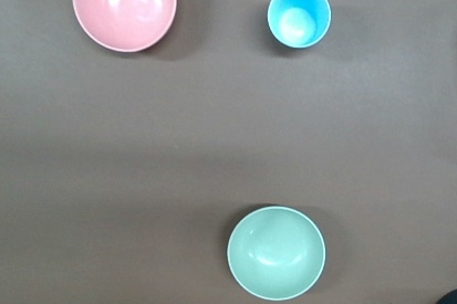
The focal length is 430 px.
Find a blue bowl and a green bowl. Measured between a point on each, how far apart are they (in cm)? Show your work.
Blue bowl: at (300, 10), depth ≈ 58.8 cm
Green bowl: at (276, 247), depth ≈ 63.3 cm
Gap in the image plane ≈ 33.7 cm
Depth gap = 63.3 − 58.8 = 4.5 cm
Total distance = √(gap in the image plane² + depth gap²) = √(33.7² + 4.5²) = 34.0 cm
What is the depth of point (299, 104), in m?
0.610
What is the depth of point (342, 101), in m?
0.608
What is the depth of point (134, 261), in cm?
64.5
